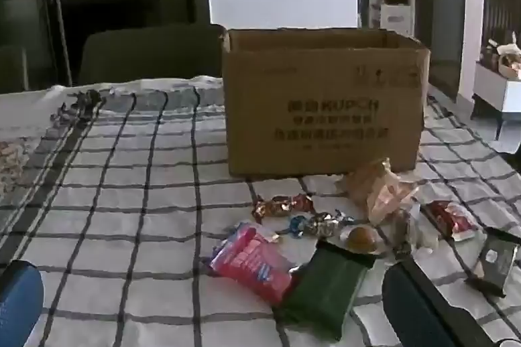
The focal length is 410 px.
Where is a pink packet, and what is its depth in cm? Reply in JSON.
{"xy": [251, 271], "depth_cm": 30.8}
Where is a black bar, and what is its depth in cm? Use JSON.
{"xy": [496, 261], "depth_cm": 29.4}
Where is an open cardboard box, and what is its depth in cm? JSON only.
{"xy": [325, 100], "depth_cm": 43.4}
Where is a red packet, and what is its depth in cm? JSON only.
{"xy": [452, 218], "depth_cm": 34.8}
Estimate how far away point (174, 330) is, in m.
0.286
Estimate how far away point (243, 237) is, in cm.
34.1
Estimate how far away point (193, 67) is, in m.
0.947
